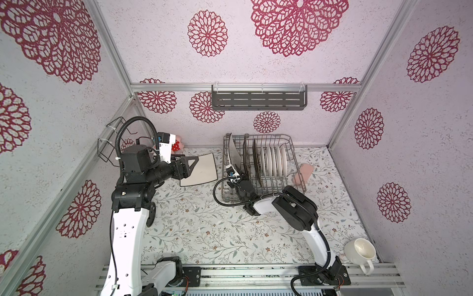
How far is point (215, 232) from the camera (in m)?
0.872
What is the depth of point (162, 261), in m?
0.654
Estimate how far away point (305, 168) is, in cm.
109.7
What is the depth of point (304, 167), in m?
1.102
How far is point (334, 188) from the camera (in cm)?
103.2
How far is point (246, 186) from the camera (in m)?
0.773
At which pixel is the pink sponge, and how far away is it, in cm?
(306, 170), 109.6 cm
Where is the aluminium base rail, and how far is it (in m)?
(217, 276), 0.765 m
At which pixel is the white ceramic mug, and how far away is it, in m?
(361, 251), 0.816 m
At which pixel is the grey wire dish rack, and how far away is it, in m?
(267, 176), 1.077 m
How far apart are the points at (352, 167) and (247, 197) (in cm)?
69.7
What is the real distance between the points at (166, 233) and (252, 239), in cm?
40.8
